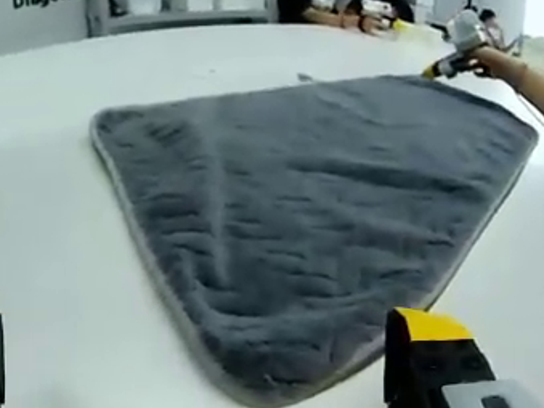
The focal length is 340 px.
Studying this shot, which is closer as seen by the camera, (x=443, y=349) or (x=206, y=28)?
(x=443, y=349)

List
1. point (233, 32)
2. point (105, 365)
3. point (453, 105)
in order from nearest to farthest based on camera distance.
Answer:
point (105, 365)
point (453, 105)
point (233, 32)

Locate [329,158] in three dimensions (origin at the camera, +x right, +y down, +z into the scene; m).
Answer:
(0.054, -0.041, 0.311)

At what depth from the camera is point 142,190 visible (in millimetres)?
232

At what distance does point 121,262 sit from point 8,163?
188 millimetres

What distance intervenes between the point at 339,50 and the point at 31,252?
84.1cm

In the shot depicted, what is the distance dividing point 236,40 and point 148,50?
24.3 cm

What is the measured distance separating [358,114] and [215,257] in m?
0.31

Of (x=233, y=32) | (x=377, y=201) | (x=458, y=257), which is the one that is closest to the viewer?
(x=458, y=257)

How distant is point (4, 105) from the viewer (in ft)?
1.21

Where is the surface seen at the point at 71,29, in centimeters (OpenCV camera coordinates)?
(-147.2, -132.2, 200.0)

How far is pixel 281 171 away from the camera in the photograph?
0.924 feet

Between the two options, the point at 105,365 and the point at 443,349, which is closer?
the point at 443,349

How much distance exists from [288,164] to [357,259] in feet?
0.39

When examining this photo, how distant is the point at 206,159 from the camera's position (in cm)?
28.1

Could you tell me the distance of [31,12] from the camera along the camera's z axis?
5.630 feet

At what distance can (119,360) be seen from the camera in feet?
0.44

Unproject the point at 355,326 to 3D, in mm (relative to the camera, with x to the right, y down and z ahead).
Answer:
(43, 59, 155)

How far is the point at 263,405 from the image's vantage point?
129mm

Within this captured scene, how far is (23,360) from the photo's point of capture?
119 millimetres

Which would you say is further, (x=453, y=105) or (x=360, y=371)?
(x=453, y=105)

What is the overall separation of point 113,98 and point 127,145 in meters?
0.17

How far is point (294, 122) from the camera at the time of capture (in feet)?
1.22
